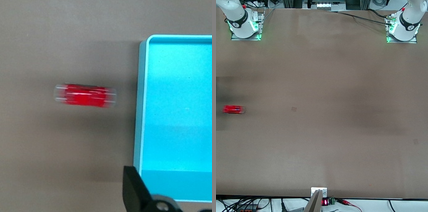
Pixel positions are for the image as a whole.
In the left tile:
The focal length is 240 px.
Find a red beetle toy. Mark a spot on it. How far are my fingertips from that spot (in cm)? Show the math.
Where the fingertips would meet: at (55, 172), depth ≈ 16.4 cm
Red beetle toy: at (86, 95), depth ≈ 49.4 cm
Forward = object depth - fingertip depth = 49.4 - 16.4 = 33.0 cm
Right of the fingertips ≈ 4.3 cm
Down from the fingertips ≈ -3.8 cm
Distance = √(forward² + right² + down²) = √(33.0² + 4.3² + (-3.8)²) = 33.5 cm
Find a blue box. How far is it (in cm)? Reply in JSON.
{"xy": [141, 109], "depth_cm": 47.3}
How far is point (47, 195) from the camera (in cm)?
59.2
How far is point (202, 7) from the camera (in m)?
0.494
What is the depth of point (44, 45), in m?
0.528
